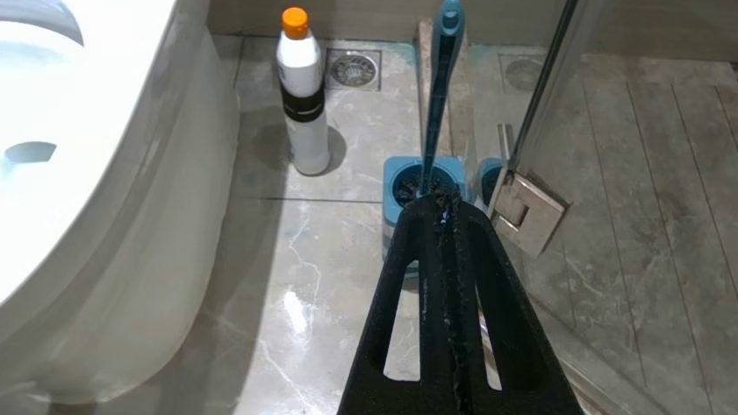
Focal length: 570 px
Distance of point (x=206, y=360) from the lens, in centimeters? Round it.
Roughly 74 cm
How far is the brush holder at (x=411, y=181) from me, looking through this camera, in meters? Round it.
Roughly 0.69 m
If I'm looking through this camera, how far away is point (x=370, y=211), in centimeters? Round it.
Roughly 86 cm
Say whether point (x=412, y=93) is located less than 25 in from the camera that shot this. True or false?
False
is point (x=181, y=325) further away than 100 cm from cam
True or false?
False
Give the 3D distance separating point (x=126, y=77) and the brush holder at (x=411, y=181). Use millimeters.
Roughly 345 mm
